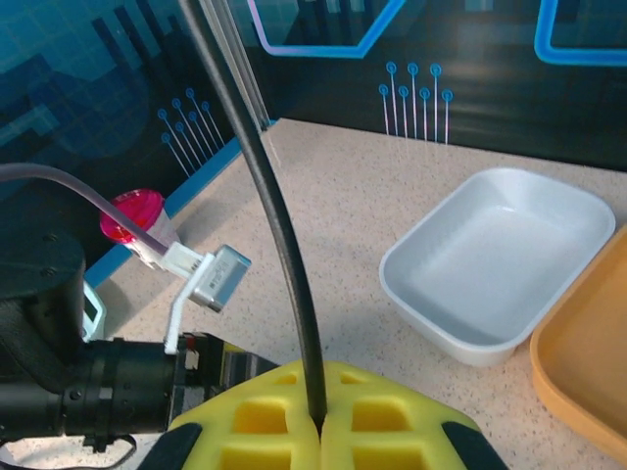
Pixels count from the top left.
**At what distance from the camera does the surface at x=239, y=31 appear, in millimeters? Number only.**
737

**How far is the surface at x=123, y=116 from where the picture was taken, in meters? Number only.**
0.641

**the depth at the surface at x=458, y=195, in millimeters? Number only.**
475

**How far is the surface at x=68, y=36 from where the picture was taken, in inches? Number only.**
21.5

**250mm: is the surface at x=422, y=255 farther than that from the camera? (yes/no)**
yes

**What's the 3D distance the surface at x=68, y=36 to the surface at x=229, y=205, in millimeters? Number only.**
335

